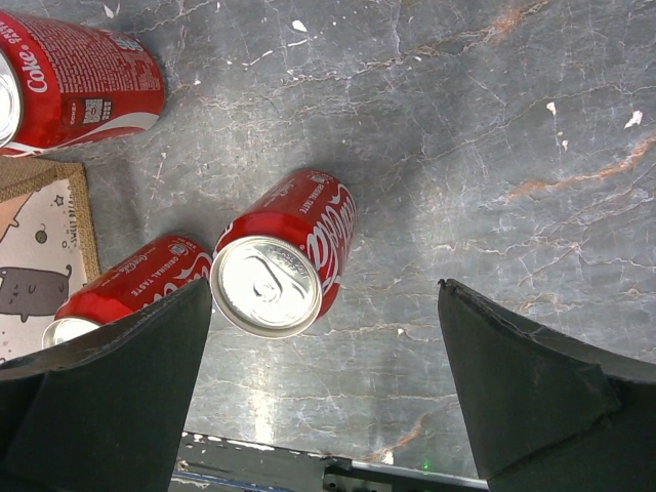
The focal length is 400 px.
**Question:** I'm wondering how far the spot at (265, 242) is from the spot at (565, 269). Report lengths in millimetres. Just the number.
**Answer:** 217

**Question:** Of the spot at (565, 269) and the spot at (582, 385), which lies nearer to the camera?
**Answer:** spot at (582, 385)

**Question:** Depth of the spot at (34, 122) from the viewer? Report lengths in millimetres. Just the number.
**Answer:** 178

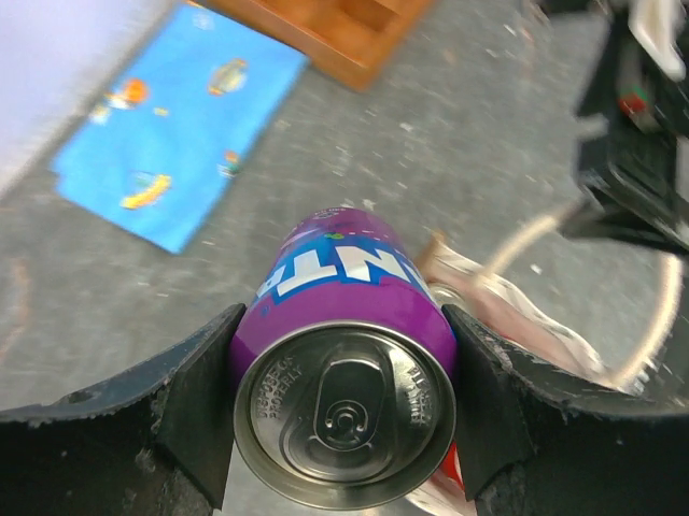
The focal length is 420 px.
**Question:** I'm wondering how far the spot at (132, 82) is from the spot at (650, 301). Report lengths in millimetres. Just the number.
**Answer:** 655

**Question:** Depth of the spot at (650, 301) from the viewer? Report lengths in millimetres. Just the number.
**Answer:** 473

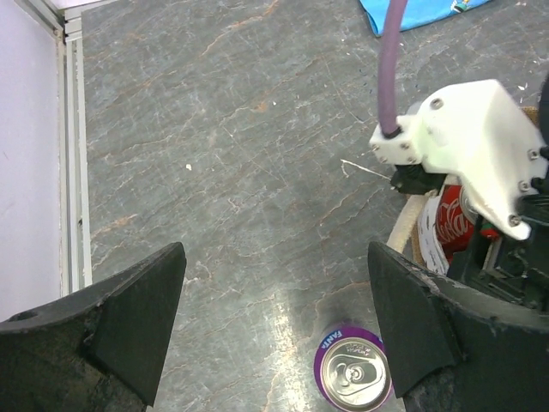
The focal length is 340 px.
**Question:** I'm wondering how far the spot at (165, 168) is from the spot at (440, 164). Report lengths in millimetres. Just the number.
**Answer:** 380

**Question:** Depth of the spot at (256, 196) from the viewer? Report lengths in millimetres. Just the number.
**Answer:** 424

